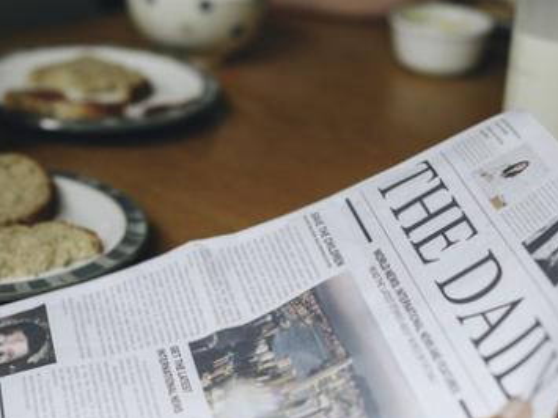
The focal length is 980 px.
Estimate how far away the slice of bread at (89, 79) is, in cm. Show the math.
Edges: (29, 72), (150, 89)
Real size ≈ 13.5 cm
Apparent size = √((150 - 29)² + (89 - 72)²) = 122 px
Depth = focal length · real size / apparent size = 980 · 13.5 / 122 = 108.4 cm
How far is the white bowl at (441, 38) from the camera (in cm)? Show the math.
Edges: (389, 25), (495, 25)
Real size ≈ 13.5 cm
Apparent size = 495 - 389 = 106 px
Depth = focal length · real size / apparent size = 980 · 13.5 / 106 = 124.8 cm
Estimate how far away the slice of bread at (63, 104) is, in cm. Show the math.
Edges: (5, 94), (117, 115)
Real size ≈ 12.0 cm
Apparent size = √((117 - 5)² + (115 - 94)²) = 114 px
Depth = focal length · real size / apparent size = 980 · 12.0 / 114 = 103.2 cm
